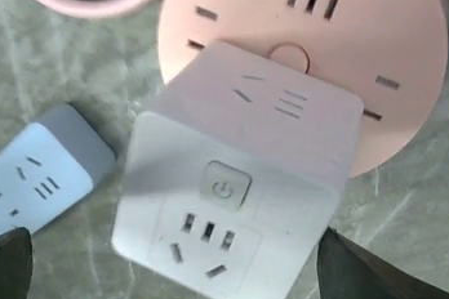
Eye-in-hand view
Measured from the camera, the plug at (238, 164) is 5 inches away.
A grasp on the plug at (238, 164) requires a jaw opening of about 2 inches.
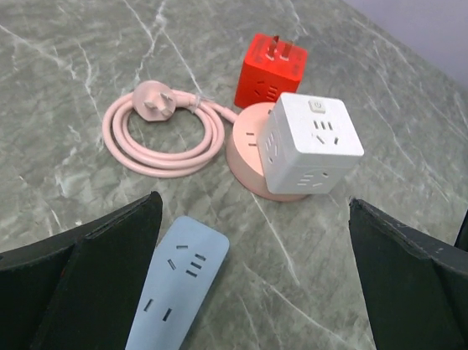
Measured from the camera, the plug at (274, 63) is 13 inches away.
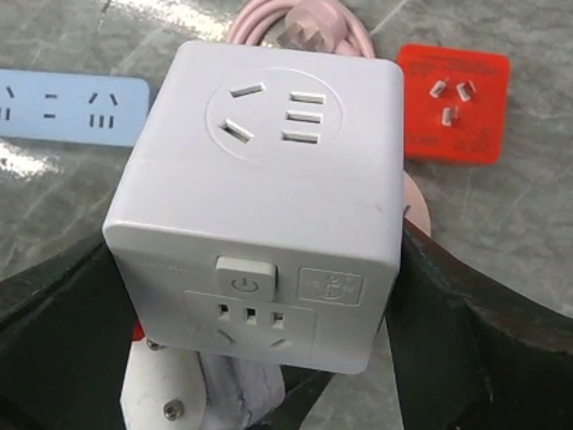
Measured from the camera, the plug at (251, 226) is 4 inches away.
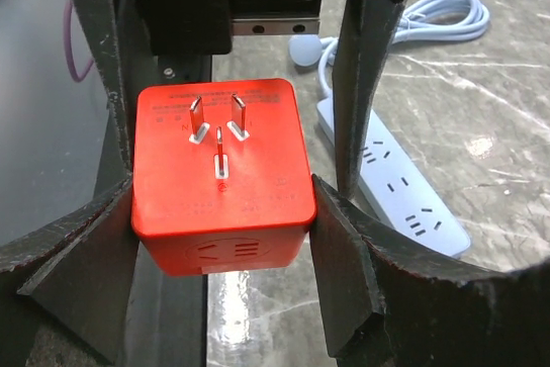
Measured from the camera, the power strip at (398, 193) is 12 inches away.
